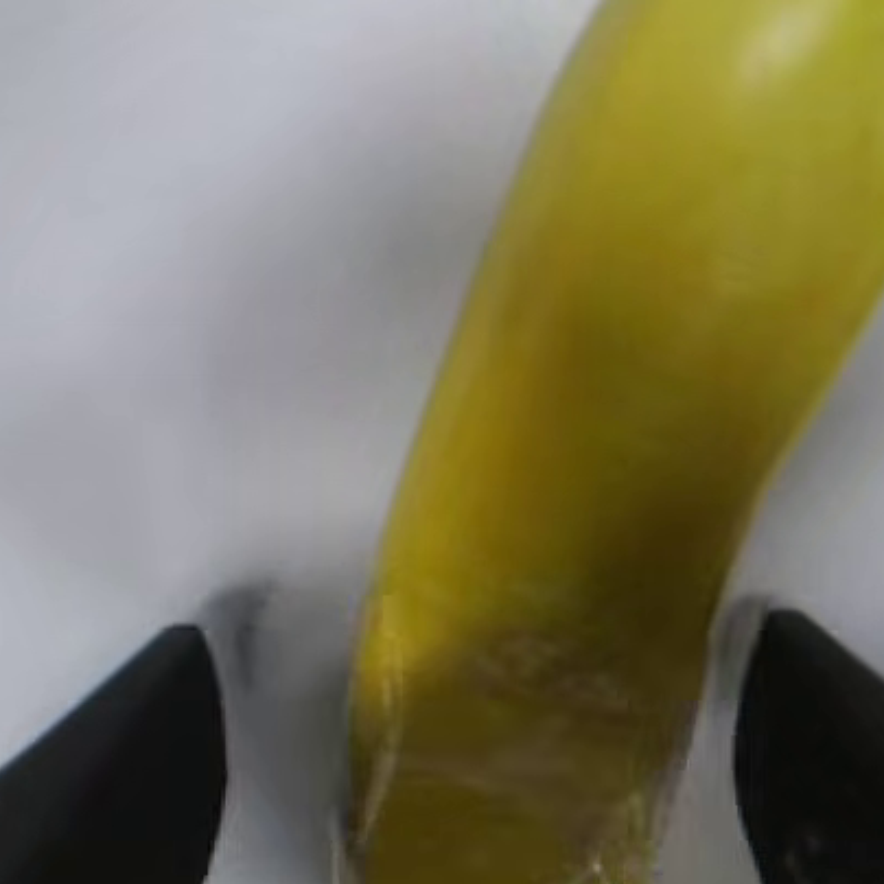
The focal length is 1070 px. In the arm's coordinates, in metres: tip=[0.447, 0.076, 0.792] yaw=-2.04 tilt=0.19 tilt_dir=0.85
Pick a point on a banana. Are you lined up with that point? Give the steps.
Banana: at (664, 526)
Going straight down, the gripper lands at: (485, 700)
Error right in the picture ≈ 0.019 m
Error up in the picture ≈ 0.021 m
Picture right, in the arm's axes = (cos(yaw), sin(yaw)) = (cos(-2.04), sin(-2.04)) = (-0.452, -0.892)
Picture up, in the arm's axes = (-sin(yaw), cos(yaw)) = (0.892, -0.452)
Move = error right * picture right + error up * picture up = 0.019 * (-0.452, -0.892) + 0.021 * (0.892, -0.452) = (0.010, -0.026) m
Target = tip + move = (0.447, 0.076) + (0.010, -0.026) = (0.457, 0.050) m
Distance to move = sqrt(0.010^2 + (-0.026)^2) = 0.028 m
Lined up (within 0.02 m)? 0.028 >= 0.02, so no
